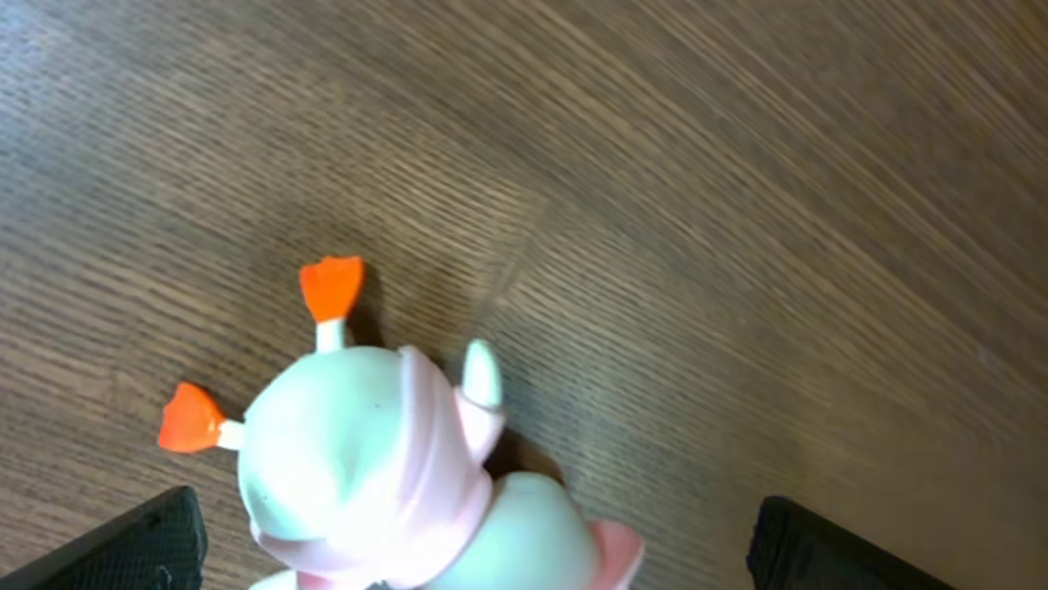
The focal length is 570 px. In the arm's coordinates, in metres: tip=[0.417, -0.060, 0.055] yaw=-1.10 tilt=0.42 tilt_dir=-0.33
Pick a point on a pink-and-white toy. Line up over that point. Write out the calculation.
Pink-and-white toy: pixel (373, 478)
Spot straight below the gripper: (449, 457)
Gap right in the picture ≈ -0.017 m
Gap up in the picture ≈ 0.000 m
Picture right, in the arm's axes = (cos(yaw), sin(yaw)) = (cos(-1.10), sin(-1.10)) = (0.454, -0.891)
Picture up, in the arm's axes = (-sin(yaw), cos(yaw)) = (0.891, 0.454)
Move = gap right × picture right + gap up × picture up = -0.017 × (0.454, -0.891) + 0.000 × (0.891, 0.454) = (-0.008, 0.015) m
New position = tip + move = (0.417, -0.060) + (-0.008, 0.015) = (0.409, -0.045) m
Length of the move = √((-0.008)² + 0.015²) = 0.017 m
Lined up before moving (within 0.02 m)? 0.017 < 0.02, so yes
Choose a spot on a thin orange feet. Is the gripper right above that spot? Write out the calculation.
Thin orange feet: pixel (332, 287)
Spot straight below the gripper: (449, 457)
Gap right in the picture ≈ -0.022 m
Gap up in the picture ≈ 0.035 m
Picture right, in the arm's axes = (cos(yaw), sin(yaw)) = (cos(-1.10), sin(-1.10)) = (0.454, -0.891)
Picture up, in the arm's axes = (-sin(yaw), cos(yaw)) = (0.891, 0.454)
Move = gap right × picture right + gap up × picture up = -0.022 × (0.454, -0.891) + 0.035 × (0.891, 0.454) = (0.021, 0.035) m
New position = tip + move = (0.417, -0.060) + (0.021, 0.035) = (0.438, -0.025) m
Length of the move = √(0.021² + 0.035²) = 0.041 m
Lined up (within 0.02 m)? 0.041 ≥ 0.02, so no
